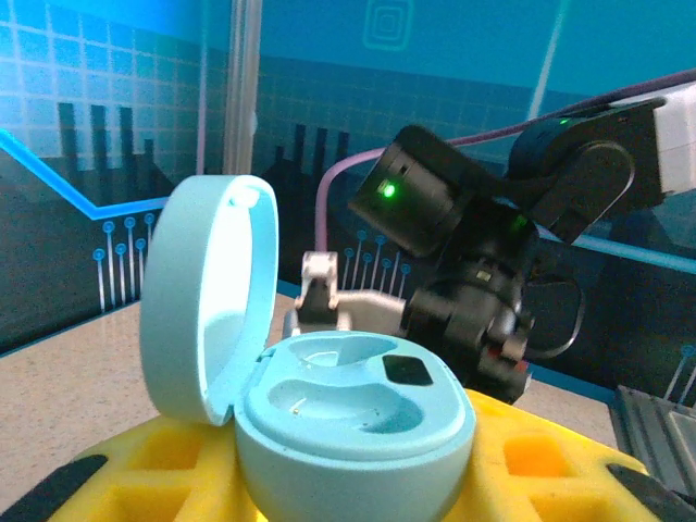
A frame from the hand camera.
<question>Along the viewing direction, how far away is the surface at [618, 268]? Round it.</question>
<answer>0.60 m</answer>
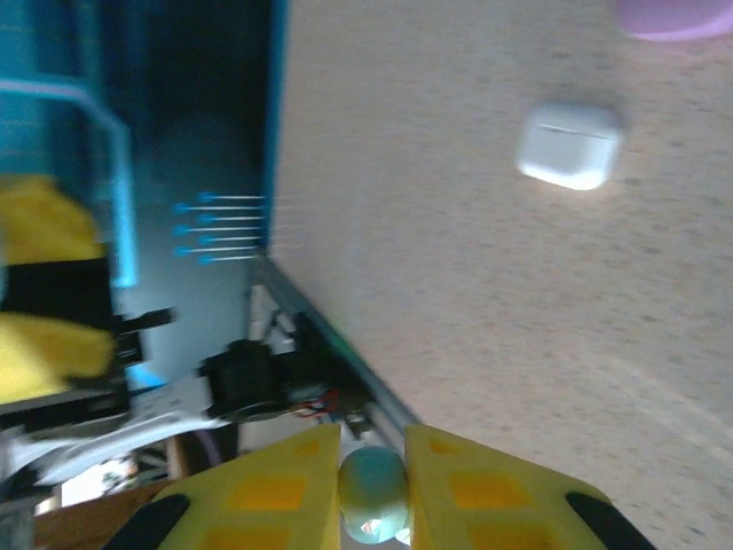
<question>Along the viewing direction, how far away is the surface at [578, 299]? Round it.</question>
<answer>0.27 m</answer>
